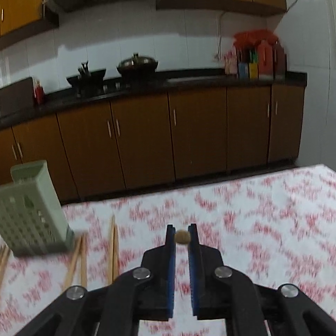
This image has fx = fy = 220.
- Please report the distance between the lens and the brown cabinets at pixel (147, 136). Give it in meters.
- 1.41 meters
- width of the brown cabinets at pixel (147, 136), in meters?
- 0.37 meters
